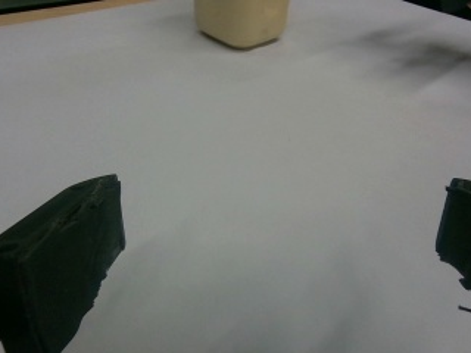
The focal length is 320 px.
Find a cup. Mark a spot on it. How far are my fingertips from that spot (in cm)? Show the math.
Where the fingertips would meet: pixel (278, 182), depth ≈ 11.2 cm
Cup: pixel (239, 22), depth ≈ 31.5 cm
Ahead = object depth - fingertip depth = 31.5 - 11.2 = 20.3 cm
Right of the fingertips ≈ -2.1 cm
Down from the fingertips ≈ -15.4 cm
Straight-line distance = sqrt(ahead^2 + right^2 + down^2) = sqrt(20.3^2 + (-2.1)^2 + (-15.4)^2) = 25.6 cm
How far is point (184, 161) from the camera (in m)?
0.21
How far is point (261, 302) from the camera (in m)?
0.14
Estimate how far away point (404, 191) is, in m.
0.21
